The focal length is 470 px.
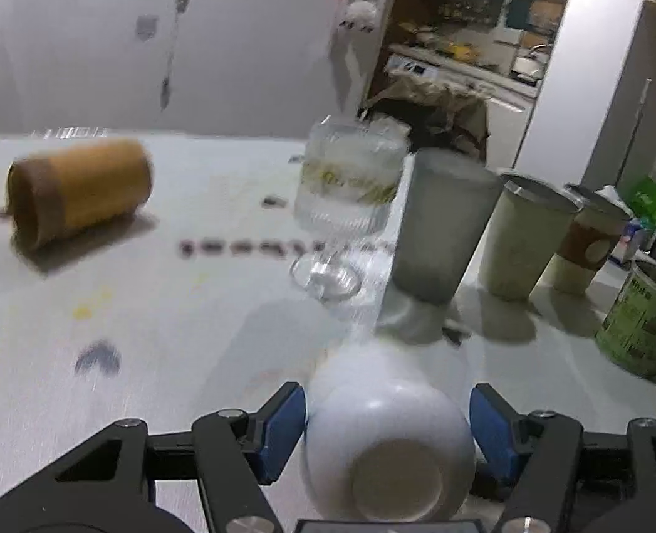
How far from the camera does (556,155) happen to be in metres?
1.866

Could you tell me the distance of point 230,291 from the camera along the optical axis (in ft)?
1.111

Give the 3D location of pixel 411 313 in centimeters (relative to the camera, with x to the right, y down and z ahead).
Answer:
(6.4, 3.7, 35.9)

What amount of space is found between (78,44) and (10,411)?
1.119 m

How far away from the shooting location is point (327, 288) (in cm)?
36.5

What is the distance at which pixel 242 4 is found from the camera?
3.546 feet

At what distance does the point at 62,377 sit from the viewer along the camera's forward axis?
0.755 ft

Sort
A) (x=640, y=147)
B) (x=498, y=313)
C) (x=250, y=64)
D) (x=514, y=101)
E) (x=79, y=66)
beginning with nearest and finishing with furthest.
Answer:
(x=498, y=313), (x=79, y=66), (x=250, y=64), (x=640, y=147), (x=514, y=101)

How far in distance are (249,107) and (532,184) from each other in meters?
0.992

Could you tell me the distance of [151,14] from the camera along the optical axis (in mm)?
1016

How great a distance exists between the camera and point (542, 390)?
0.994ft

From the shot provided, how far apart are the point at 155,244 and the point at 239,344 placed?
0.141m

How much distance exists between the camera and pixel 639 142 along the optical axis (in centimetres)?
171.8

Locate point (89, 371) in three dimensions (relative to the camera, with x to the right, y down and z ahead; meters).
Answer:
(-0.138, 0.058, 0.239)

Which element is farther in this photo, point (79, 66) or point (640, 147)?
point (640, 147)

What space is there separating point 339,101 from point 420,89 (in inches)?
9.91

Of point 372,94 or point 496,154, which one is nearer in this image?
point 372,94

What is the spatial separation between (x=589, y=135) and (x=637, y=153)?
313 mm

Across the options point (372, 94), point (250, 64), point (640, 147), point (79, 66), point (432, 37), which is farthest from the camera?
point (432, 37)

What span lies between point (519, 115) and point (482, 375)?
6.898ft

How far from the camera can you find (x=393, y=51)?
3191mm

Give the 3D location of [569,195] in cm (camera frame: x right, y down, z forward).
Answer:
(24.1, -7.3, 42.3)

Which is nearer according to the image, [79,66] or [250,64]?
[79,66]
